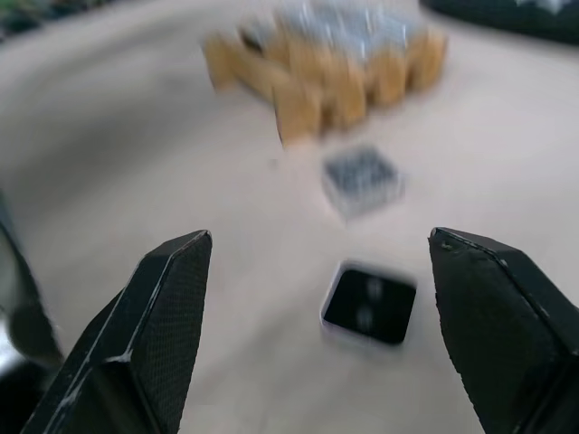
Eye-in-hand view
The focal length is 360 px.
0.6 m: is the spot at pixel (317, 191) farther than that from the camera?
No.
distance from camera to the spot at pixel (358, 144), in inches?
11.3 in.
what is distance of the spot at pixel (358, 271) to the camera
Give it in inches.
7.3 in.
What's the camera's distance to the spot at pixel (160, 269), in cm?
7.0 cm.
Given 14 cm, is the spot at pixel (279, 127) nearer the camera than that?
No.
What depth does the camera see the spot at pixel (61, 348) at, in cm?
20.1 cm.
